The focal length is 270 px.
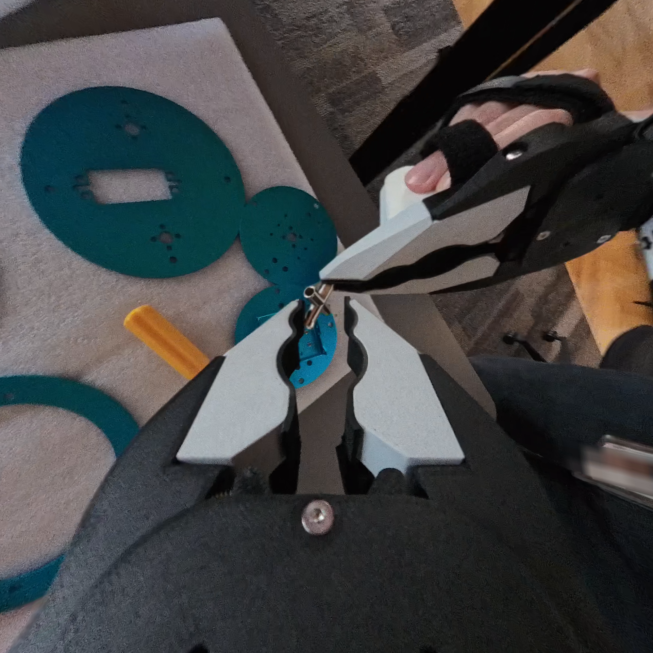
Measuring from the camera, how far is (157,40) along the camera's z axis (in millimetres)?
183

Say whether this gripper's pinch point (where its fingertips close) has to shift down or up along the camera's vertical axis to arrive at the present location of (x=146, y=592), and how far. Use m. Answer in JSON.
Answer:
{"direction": "down", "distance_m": 0.055}

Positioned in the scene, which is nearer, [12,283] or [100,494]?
[100,494]

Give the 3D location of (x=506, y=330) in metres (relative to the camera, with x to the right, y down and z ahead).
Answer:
(0.959, 0.023, 1.462)

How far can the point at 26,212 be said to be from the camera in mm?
152

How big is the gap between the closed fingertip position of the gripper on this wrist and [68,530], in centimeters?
19.4

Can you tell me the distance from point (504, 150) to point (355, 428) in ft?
0.399

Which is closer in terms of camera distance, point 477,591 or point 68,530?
point 477,591

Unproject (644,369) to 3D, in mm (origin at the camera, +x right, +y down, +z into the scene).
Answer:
(1307, 178, 1125)

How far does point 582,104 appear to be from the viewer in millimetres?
124

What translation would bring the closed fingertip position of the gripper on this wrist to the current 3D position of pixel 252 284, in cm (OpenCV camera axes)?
(-5.4, -1.7, 5.0)

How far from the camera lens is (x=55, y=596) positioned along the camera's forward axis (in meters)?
0.045

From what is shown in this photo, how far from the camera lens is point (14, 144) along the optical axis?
0.497 ft

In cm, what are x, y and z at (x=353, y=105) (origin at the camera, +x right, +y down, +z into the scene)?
(10.6, -86.6, 107.4)

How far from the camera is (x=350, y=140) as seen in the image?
3.495 ft

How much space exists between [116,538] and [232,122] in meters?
0.243

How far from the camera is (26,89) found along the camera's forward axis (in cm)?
15.4

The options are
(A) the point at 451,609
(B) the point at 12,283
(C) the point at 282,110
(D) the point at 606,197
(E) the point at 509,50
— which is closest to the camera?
(A) the point at 451,609

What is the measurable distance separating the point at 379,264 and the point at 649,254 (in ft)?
0.438

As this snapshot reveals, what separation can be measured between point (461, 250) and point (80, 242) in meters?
0.220

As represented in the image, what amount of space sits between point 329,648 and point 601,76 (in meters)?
3.213

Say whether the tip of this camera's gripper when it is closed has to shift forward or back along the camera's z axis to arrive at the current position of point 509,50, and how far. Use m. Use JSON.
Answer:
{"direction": "forward", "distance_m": 0.249}

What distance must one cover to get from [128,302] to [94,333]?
25 mm

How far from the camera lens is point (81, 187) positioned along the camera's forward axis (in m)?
0.162

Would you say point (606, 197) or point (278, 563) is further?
point (606, 197)

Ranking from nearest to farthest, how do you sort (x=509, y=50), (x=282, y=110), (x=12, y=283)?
(x=12, y=283), (x=282, y=110), (x=509, y=50)

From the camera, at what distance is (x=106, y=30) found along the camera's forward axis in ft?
0.567
